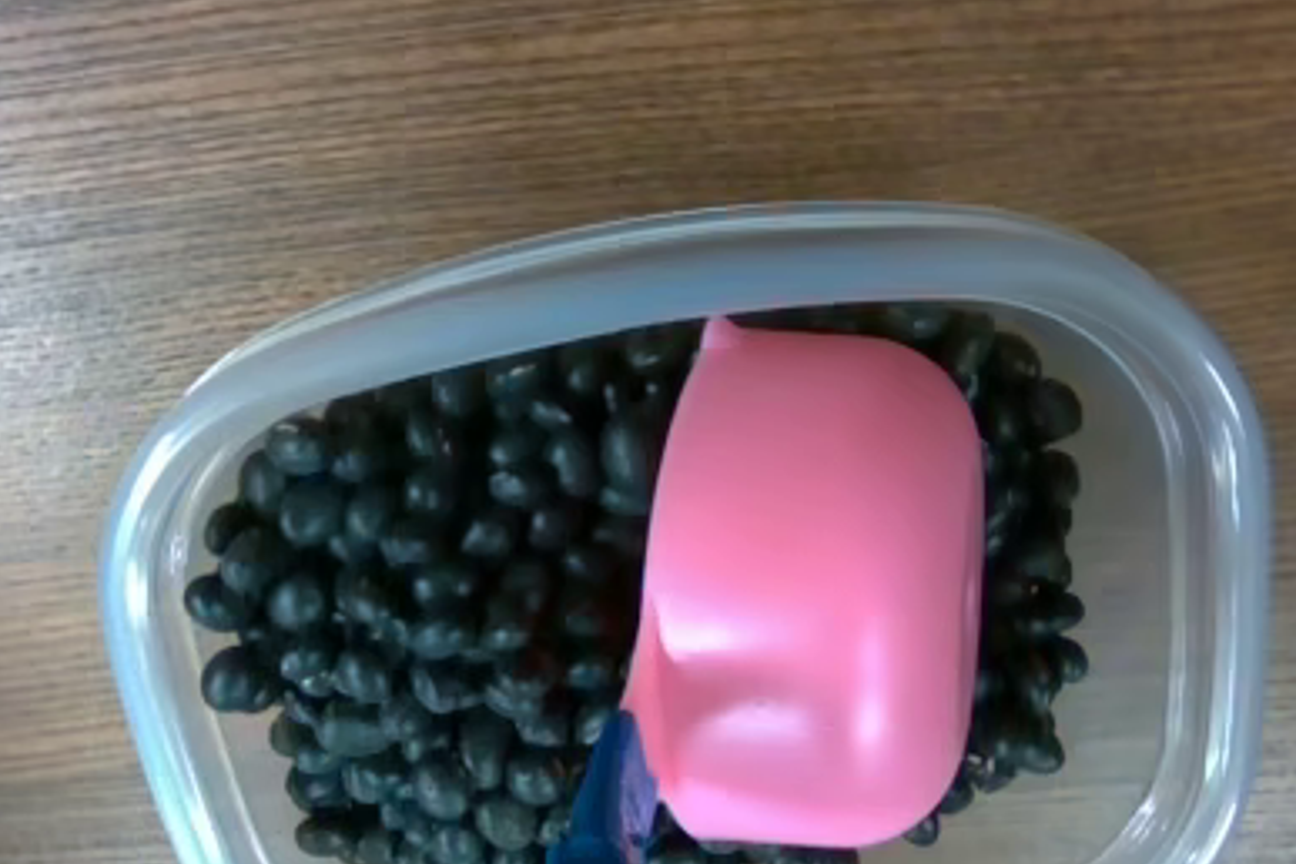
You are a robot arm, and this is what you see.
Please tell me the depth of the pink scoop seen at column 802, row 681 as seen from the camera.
Maybe 12.8 centimeters.
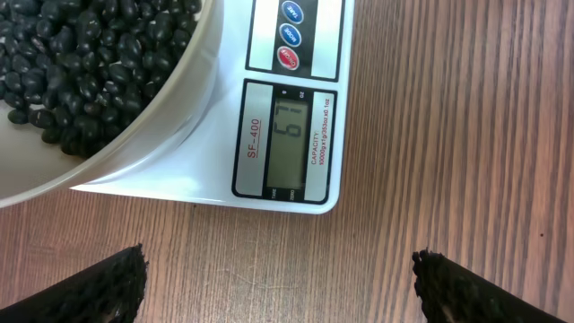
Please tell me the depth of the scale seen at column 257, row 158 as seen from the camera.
Maybe 16.5 centimeters.
